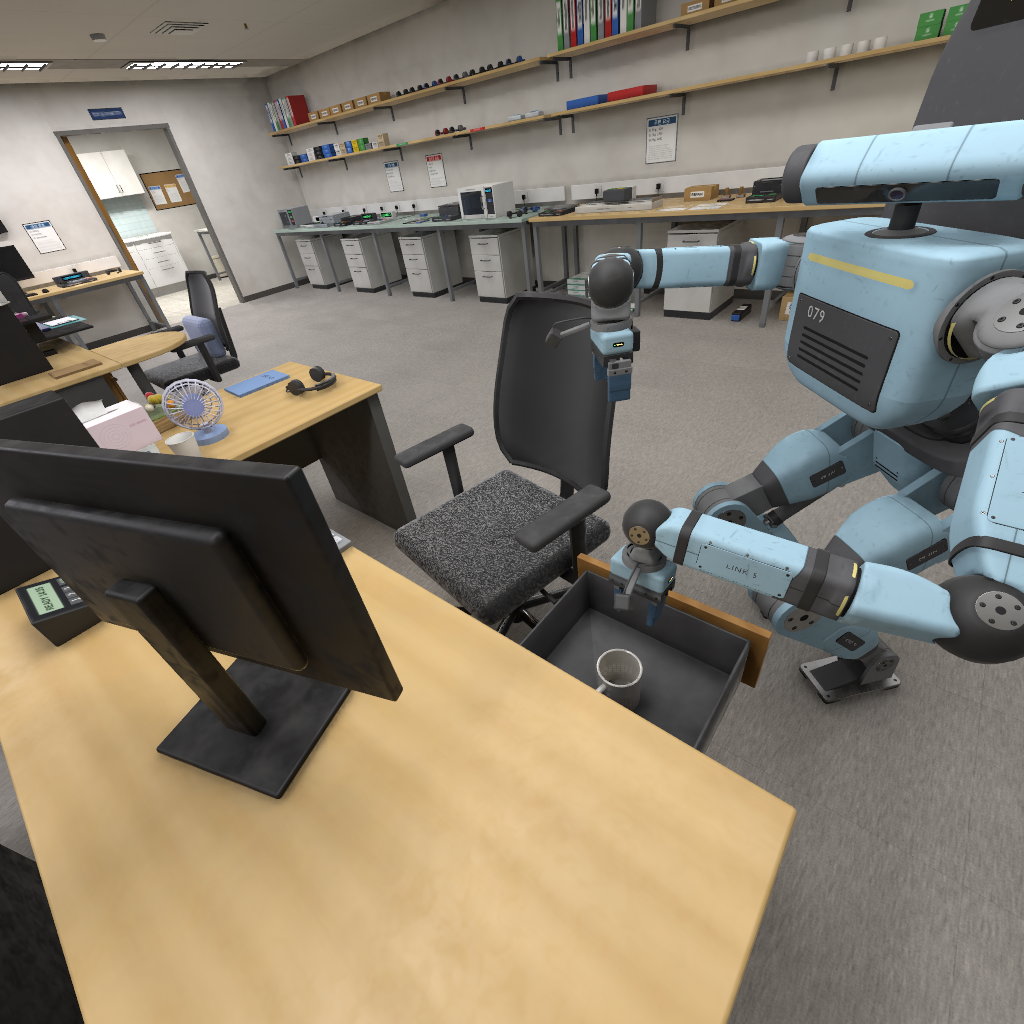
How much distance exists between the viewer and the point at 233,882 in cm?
55.8

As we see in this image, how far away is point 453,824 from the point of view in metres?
0.577

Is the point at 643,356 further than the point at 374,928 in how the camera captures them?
Yes

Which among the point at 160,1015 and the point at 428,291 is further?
the point at 428,291

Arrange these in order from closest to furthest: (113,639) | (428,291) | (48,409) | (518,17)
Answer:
(113,639) < (48,409) < (518,17) < (428,291)

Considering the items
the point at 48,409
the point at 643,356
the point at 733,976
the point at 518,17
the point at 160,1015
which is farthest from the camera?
the point at 518,17

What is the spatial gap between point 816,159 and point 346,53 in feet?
23.187

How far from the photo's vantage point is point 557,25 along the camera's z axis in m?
3.856

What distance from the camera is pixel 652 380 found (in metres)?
3.195

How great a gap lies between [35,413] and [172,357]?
5.223 metres

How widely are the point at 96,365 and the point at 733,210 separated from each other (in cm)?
402.3

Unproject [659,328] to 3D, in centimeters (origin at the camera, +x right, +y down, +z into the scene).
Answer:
(121.2, -150.8, 397.6)

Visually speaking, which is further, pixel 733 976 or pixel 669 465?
pixel 669 465

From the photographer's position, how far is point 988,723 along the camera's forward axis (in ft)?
4.135

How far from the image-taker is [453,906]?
51.4cm

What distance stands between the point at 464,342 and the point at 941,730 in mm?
4034

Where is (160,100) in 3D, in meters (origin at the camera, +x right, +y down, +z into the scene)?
(-4.240, -4.963, 5.837)

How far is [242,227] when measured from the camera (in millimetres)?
6883

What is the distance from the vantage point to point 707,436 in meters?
2.555

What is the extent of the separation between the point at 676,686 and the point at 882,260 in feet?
2.685

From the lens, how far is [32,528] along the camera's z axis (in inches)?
21.95

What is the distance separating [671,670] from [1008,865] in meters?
0.871

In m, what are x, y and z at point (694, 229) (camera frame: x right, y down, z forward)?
(1.391, -2.154, 3.689)
